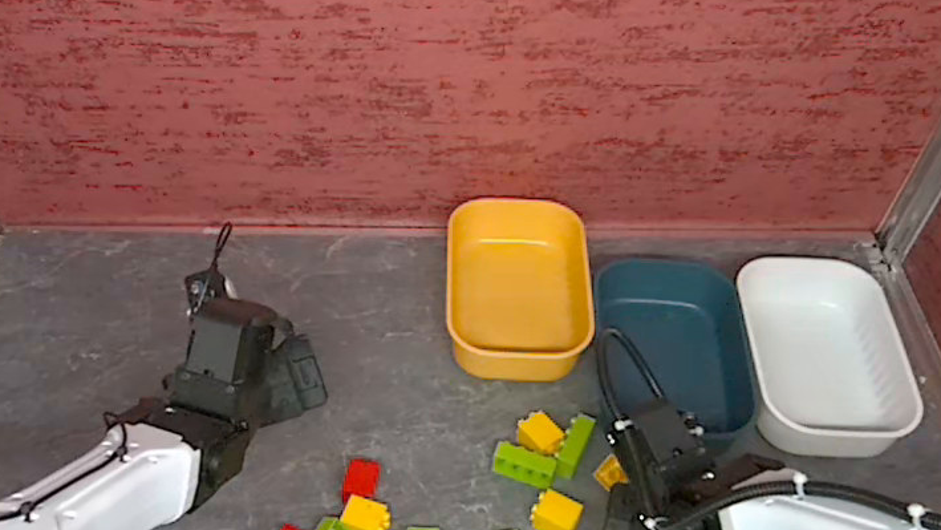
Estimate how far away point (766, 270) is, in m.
1.136
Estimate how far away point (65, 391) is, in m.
1.088
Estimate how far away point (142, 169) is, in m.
1.196
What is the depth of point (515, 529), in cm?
96.2
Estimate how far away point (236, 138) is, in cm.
115.6
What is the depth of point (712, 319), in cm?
113.7
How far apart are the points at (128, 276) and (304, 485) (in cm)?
38.1
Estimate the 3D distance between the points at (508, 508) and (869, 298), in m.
0.499
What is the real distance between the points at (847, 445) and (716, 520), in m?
0.434
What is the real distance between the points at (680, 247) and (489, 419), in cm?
37.8
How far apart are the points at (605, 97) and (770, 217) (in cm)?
32.8
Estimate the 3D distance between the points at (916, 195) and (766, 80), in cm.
27.5
